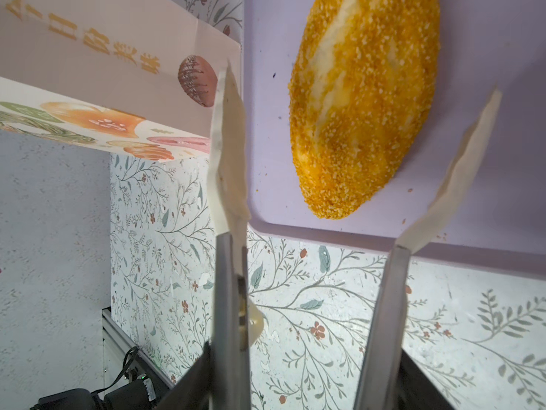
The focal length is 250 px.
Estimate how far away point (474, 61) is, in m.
0.149
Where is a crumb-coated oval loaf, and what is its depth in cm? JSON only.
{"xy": [361, 87], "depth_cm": 13.5}
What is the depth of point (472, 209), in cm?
15.1
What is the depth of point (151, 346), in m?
0.459
